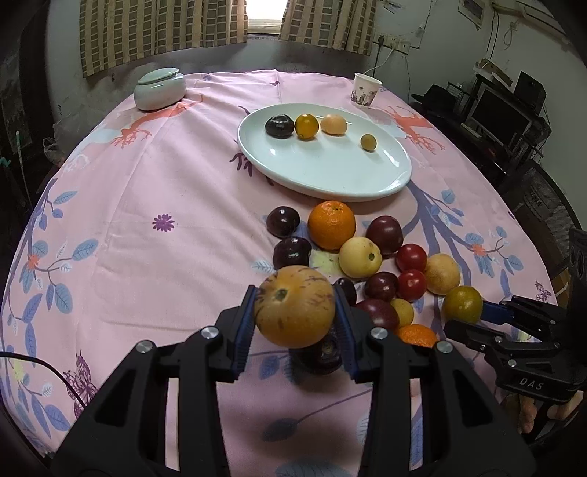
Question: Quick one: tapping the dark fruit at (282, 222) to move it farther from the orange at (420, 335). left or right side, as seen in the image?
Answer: right

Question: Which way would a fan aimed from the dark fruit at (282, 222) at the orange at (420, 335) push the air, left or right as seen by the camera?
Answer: right

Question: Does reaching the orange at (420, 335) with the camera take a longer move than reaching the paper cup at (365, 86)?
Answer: no

